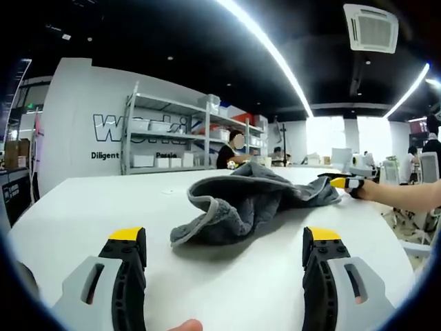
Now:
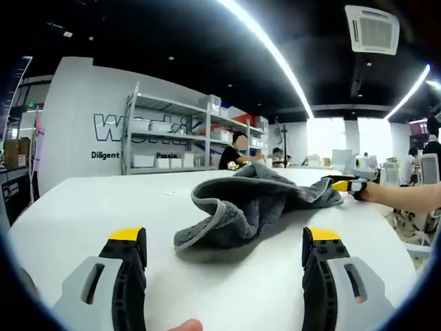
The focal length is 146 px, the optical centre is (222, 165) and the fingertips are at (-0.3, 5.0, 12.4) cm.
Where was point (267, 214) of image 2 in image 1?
[262, 212]
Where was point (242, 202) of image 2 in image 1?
[236, 200]
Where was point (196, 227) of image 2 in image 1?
[191, 223]
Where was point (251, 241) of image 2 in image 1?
[245, 238]
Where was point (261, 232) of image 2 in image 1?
[256, 229]
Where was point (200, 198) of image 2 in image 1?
[196, 196]
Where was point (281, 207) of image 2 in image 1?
[276, 205]
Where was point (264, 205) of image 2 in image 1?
[259, 203]
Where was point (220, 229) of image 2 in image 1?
[214, 226]
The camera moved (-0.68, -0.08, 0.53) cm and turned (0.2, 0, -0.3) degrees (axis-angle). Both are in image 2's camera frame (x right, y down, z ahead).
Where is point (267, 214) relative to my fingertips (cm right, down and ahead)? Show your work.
Match in image 1: (262, 212)
Lens distortion: small
Corrected for the turn = (262, 212) rotated by (-0.2, 0, 0.3) degrees = (262, 213)
Shift in x = 262 − 267 = -5 px, too small to triangulate
Estimated depth ≈ 19.5 cm
Right of the camera ≈ 6.4 cm
Down from the camera ≈ 7.1 cm
From the fingertips = (right, down, depth) − fingertips = (6.4, 7.1, 19.5) − (-0.3, 5.0, 12.4) = (6.7, 2.1, 7.1) cm
Is that point where the fingertips would close? no
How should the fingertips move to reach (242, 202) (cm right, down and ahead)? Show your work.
Match in image 1: (236, 200)
Lens distortion: small
Corrected for the turn = (236, 200) rotated by (-0.2, 0, 0.3) degrees = (236, 201)
Shift in x = 236 − 242 = -6 px, too small to triangulate
Estimated depth ≈ 21.6 cm
Right of the camera = (x − centre x) × depth / focal length = (242 − 222) × 21.6 / 146 = 3.0 cm
Down from the camera = (y − centre y) × depth / focal length = (202 − 165) × 21.6 / 146 = 5.5 cm
From the fingertips = (right, down, depth) − fingertips = (3.0, 5.5, 21.6) − (-0.3, 5.0, 12.4) = (3.3, 0.5, 9.2) cm
Is that point where the fingertips would close? no
